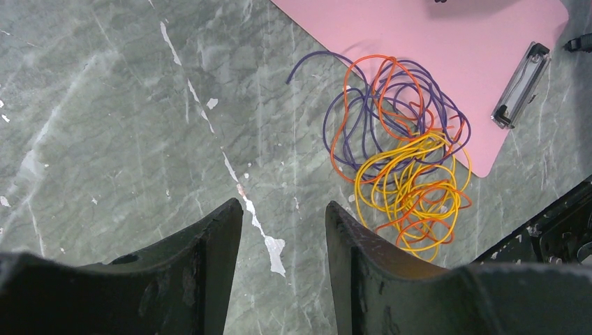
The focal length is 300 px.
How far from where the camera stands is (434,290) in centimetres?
4.1

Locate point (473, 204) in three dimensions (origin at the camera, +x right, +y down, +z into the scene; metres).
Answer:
(0.189, 0.037, 0.316)

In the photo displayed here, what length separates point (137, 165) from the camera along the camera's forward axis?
0.692ft

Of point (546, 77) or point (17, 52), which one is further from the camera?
point (546, 77)

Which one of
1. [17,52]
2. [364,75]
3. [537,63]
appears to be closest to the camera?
[17,52]

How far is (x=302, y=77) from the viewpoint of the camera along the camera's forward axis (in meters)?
0.243

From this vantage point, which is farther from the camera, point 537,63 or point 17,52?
point 537,63

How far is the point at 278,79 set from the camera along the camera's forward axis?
9.35 inches

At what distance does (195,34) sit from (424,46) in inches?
7.90

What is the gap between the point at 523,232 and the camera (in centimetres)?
34.6

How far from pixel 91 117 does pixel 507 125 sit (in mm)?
377

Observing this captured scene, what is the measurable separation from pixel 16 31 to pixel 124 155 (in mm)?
94

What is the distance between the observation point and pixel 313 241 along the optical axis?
0.260 m

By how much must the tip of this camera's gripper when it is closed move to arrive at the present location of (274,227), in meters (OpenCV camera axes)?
(-0.011, 0.030, 0.099)

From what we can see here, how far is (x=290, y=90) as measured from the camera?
0.241 metres

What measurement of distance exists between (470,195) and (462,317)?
0.324m

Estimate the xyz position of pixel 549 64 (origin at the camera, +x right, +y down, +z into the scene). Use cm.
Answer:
(27.8, -11.5, 32.7)

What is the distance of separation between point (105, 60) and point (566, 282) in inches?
9.58

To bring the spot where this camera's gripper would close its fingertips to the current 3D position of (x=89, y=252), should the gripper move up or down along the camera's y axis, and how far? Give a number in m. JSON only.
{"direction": "down", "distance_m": 0.040}

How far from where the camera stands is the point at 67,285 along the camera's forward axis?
0.129 ft

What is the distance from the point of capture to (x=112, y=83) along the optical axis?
0.201 m

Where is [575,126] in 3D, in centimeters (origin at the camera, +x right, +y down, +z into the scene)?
(33.6, -5.1, 35.8)

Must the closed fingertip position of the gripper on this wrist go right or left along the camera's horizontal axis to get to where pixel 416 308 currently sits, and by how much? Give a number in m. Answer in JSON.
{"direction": "right", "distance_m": 0.025}

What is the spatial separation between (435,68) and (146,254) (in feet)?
0.955

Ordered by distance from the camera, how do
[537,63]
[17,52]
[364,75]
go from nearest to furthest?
1. [17,52]
2. [364,75]
3. [537,63]

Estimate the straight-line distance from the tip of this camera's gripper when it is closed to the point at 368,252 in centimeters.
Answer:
7.2

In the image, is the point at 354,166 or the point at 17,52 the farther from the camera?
the point at 354,166
